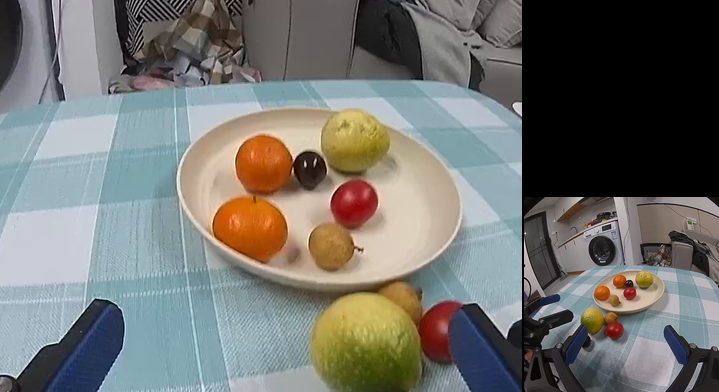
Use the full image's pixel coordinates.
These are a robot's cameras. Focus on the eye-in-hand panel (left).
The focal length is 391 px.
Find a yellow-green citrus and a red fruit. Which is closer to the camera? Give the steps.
Yellow-green citrus: pixel (354, 140), depth ≈ 34.1 cm
Red fruit: pixel (354, 202), depth ≈ 29.5 cm
Depths: 29.5 < 34.1
Closer to the camera: red fruit
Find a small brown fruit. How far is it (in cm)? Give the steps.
Position in the image: (331, 245)
Opposite edges: (322, 224), (340, 270)
Span in the image = sqrt((340 - 322)^2 + (270 - 224)^2) = 49 px
Actual span ≈ 3.4 cm
Depth = focal length * actual span / span in the image = 391 * 3.4 / 49 = 27.1 cm
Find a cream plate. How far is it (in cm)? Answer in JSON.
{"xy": [422, 237], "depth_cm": 30.1}
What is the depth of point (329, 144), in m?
0.351
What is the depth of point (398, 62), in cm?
120.4
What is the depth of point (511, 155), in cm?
44.3
